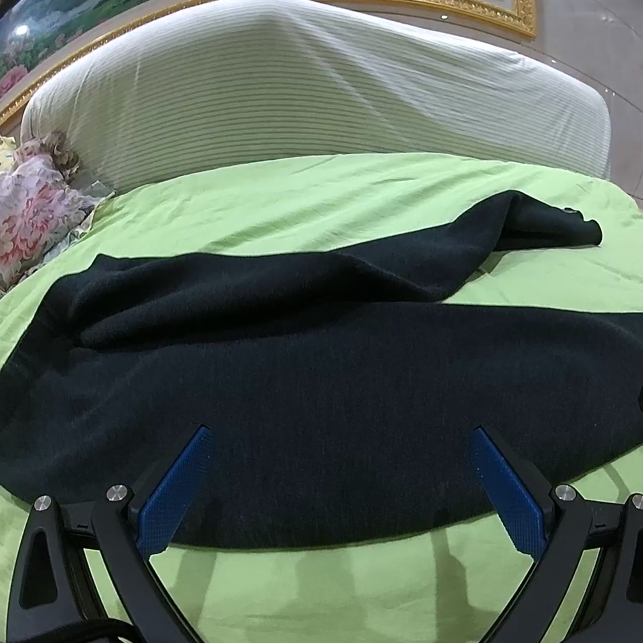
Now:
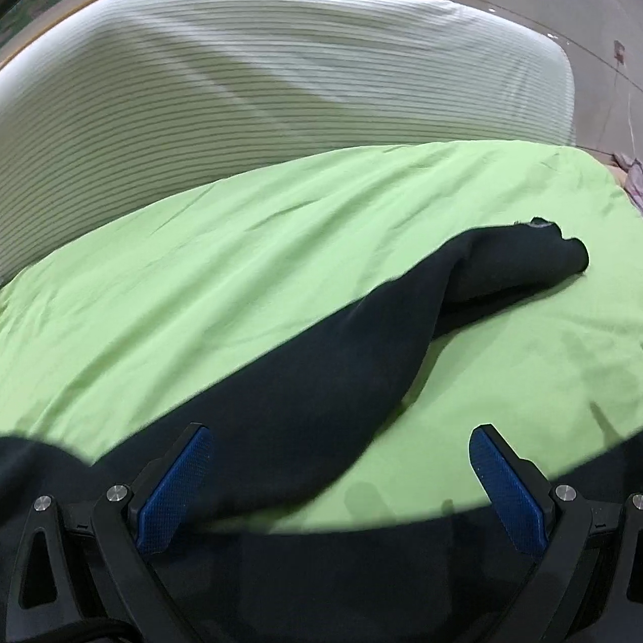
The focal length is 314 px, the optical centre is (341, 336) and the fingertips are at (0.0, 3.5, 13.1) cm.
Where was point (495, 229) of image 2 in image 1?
[536, 200]
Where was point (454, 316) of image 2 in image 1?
[508, 241]
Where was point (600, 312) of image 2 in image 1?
[610, 263]
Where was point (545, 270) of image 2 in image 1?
[569, 228]
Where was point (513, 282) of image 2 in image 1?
[547, 228]
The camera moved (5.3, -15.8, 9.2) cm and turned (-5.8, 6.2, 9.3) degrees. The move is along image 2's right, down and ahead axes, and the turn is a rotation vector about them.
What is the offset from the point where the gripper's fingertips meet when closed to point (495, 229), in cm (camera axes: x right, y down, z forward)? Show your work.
In image 1: (536, 200)
Lens distortion: too large to triangulate
Estimated depth ~ 24.2 cm
Right of the camera ~ 13.6 cm
Down from the camera ~ -9.5 cm
From the fingertips = (right, down, depth) - fingertips = (13.6, -9.5, 24.2) - (0.0, 3.5, 13.1) = (13.6, -13.0, 11.1) cm
Would closing now pinch that exact spot? no
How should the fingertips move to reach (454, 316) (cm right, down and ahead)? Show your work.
In image 1: (508, 241)
Lens distortion: too large to triangulate
Estimated depth ~ 23.4 cm
Right of the camera ~ 8.8 cm
Down from the camera ~ -1.5 cm
From the fingertips = (right, down, depth) - fingertips = (8.8, -1.5, 23.4) - (0.0, 3.5, 13.1) = (8.8, -5.0, 10.3) cm
Would closing now pinch that exact spot? no
